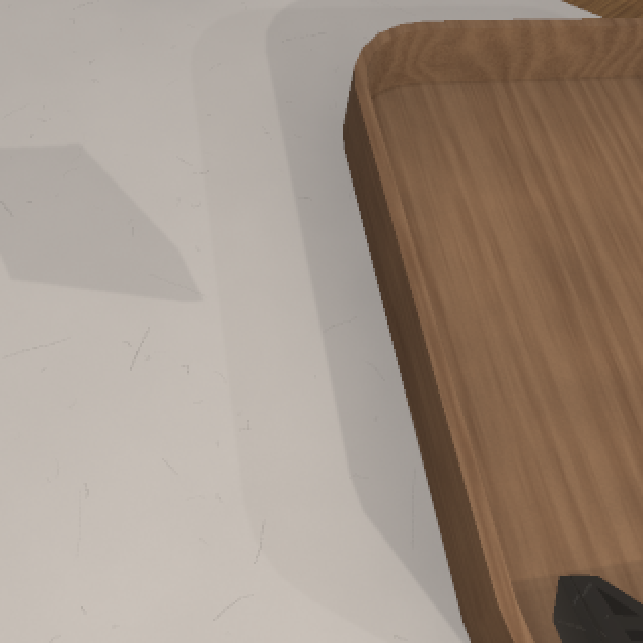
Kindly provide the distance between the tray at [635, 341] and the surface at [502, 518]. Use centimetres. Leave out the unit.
7.2
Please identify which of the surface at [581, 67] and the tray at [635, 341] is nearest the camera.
tray at [635, 341]
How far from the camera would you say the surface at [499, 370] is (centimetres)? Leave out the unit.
20.0
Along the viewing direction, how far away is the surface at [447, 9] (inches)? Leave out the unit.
11.2
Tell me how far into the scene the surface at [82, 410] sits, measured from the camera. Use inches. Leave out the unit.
7.2
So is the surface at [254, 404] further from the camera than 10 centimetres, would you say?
yes
